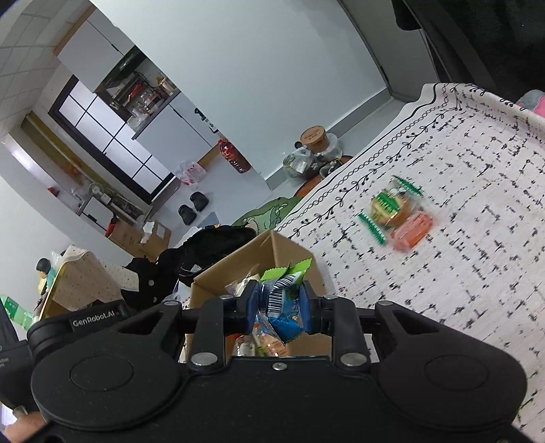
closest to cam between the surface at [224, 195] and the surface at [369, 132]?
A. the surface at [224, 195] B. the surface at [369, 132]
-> B.
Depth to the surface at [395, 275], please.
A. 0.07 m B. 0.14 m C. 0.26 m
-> C.
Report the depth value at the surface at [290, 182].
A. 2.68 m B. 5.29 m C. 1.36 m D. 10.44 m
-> C.
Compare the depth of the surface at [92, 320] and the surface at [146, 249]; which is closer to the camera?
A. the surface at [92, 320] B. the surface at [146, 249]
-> A.
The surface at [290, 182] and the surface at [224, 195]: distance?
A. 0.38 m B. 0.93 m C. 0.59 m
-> C.
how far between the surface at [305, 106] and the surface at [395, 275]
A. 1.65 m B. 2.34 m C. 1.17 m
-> C.
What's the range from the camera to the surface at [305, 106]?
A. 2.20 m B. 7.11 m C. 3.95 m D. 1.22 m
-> D.
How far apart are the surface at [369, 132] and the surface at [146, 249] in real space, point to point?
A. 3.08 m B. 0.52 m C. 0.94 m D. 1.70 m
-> D.
